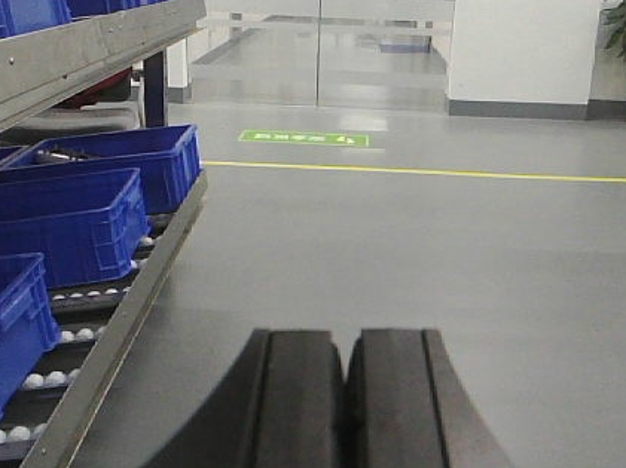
How far into the scene is the roller rack at (54, 67), counting from the camera? Answer in metres.
1.05 m

How far into the scene is point (463, 190), counting from the camera? Answer in metres.
3.32 m

How far into the scene is point (594, 235), counting from the camera? Answer in metres.
2.85 m

